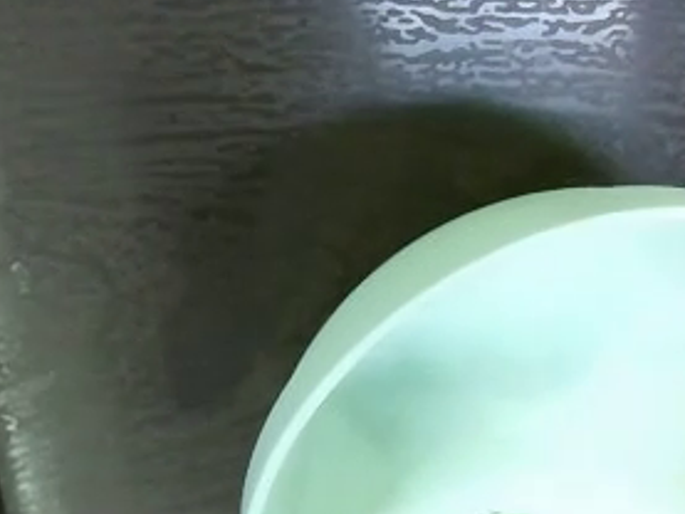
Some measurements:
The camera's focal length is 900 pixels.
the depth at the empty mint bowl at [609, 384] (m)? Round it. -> 0.17 m.
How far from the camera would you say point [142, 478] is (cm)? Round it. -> 18 cm.
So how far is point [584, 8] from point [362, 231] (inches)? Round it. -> 2 in.
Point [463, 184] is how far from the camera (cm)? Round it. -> 17 cm.
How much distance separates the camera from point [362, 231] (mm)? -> 170 mm.
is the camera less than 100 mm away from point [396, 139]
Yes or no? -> No.
